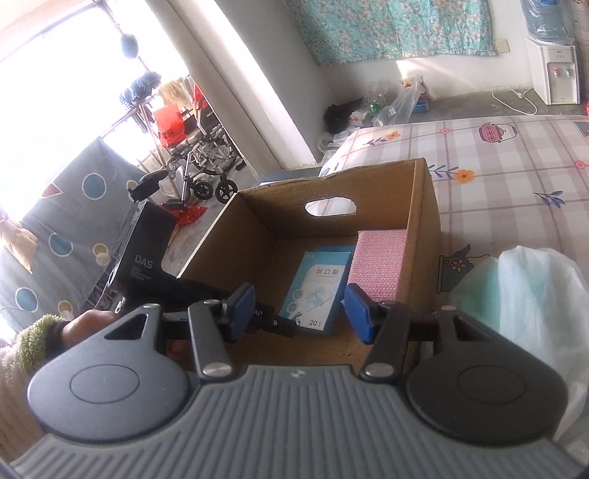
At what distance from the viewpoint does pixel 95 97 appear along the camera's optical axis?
74.56 inches

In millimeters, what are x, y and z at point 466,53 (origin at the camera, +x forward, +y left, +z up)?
(1240, -1067, 1077)

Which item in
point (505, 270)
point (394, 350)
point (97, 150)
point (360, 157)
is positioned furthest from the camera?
point (97, 150)

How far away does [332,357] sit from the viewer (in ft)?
1.012

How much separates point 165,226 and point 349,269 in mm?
235

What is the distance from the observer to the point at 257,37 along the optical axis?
136.5cm

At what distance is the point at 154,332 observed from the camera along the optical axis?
6.6cm

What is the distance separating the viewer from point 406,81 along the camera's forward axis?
1.625 metres

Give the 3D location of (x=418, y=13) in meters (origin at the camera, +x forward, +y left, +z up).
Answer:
(1.207, -0.748, 1.302)

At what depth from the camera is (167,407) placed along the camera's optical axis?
0.132ft

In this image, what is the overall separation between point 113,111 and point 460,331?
292.7 cm

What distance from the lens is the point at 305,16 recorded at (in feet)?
4.975

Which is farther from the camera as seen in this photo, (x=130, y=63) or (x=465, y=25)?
(x=130, y=63)

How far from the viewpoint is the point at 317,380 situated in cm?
5.2

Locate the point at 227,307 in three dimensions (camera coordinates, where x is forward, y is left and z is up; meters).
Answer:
(0.093, 0.025, -0.030)

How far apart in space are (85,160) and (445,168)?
8.248 feet

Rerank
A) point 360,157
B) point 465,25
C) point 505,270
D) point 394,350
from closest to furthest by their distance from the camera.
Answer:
point 394,350
point 505,270
point 360,157
point 465,25

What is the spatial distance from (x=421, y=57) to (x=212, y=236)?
5.851 ft

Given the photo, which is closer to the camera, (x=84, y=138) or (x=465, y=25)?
(x=465, y=25)

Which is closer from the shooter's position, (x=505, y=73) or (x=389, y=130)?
(x=389, y=130)

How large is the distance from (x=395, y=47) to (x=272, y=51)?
0.814m

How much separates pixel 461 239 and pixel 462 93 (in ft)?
5.524

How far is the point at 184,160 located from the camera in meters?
1.974
